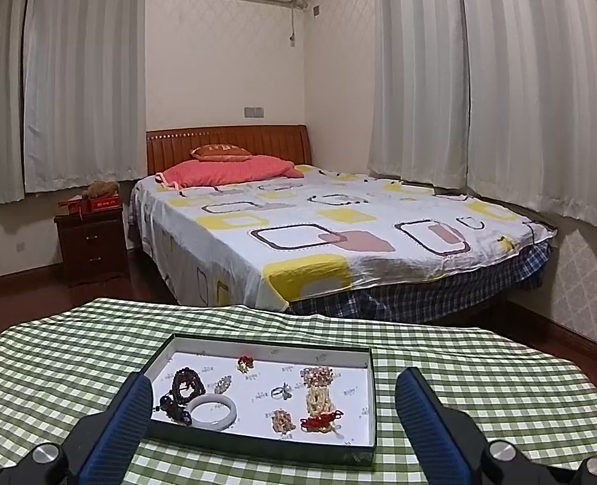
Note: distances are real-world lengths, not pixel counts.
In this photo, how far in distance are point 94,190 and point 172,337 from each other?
2.02 metres

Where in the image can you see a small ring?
(282,392)

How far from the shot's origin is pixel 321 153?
3.10m

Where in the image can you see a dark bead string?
(183,389)

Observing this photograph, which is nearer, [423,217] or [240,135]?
[423,217]

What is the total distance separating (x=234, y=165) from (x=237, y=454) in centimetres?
224.4

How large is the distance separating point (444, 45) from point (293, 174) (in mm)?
1360

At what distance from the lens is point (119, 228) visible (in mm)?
2232

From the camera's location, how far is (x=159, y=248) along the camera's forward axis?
1.79 metres

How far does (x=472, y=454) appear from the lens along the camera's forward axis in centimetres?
7.3

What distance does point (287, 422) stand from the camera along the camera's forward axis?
0.43 metres

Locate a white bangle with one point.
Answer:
(213, 412)

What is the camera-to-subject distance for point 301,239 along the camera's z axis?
101.8cm

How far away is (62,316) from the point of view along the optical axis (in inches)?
29.28

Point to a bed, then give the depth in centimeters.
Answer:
(333, 234), 108.7 centimeters

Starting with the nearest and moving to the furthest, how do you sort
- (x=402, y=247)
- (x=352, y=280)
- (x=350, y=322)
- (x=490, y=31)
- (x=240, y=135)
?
(x=350, y=322), (x=352, y=280), (x=402, y=247), (x=490, y=31), (x=240, y=135)

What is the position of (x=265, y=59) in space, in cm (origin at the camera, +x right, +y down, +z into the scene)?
(-25.3, -157.4, 290.9)

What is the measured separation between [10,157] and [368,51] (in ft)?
8.55

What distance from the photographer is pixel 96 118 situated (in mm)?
2232

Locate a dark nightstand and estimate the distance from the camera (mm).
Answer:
(93,246), 2160 mm

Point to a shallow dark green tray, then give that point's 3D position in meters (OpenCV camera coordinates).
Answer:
(259, 450), at (-0.042, 0.236, 0.376)

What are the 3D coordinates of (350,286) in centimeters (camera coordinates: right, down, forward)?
(12.5, 10.5, 89.4)

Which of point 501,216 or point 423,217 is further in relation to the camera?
point 501,216
